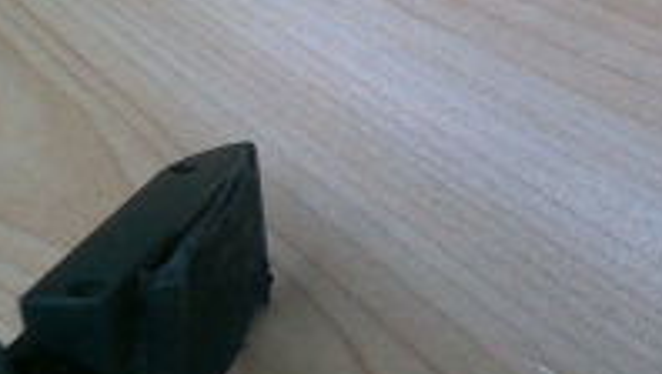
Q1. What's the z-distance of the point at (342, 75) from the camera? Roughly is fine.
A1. 0.12 metres

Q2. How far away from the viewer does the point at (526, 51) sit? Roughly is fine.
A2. 0.12 metres

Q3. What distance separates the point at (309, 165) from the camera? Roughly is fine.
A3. 0.12 metres

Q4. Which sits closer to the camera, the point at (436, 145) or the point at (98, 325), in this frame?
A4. The point at (98, 325)

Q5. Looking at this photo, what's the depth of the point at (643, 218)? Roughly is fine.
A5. 0.10 metres

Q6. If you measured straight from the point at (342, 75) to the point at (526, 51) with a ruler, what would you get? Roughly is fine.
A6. 0.03 metres

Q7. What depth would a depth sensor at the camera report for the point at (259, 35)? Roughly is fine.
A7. 0.13 metres

